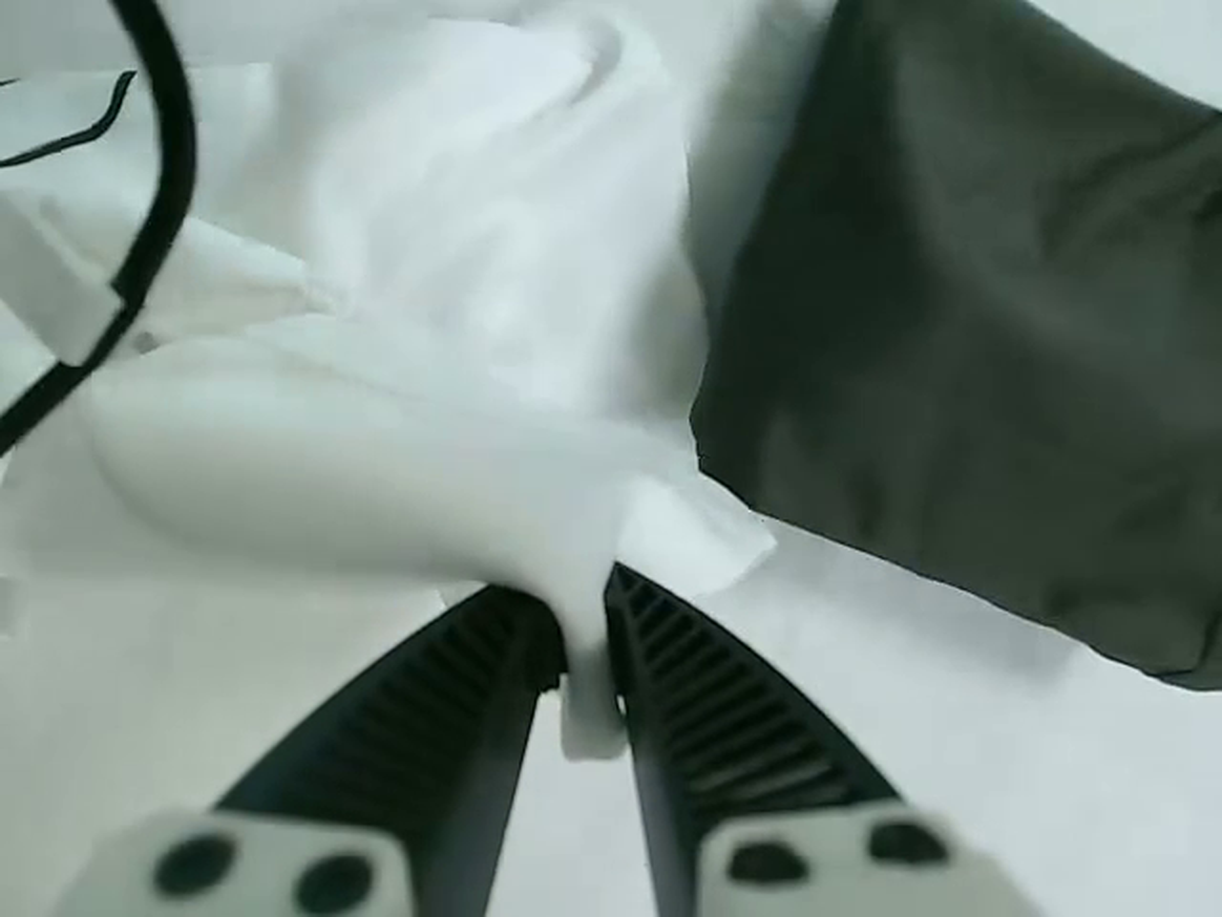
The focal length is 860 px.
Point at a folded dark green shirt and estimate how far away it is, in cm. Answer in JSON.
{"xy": [974, 325], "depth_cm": 19.9}
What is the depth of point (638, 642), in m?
0.113
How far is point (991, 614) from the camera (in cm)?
25.5
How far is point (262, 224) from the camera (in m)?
0.209
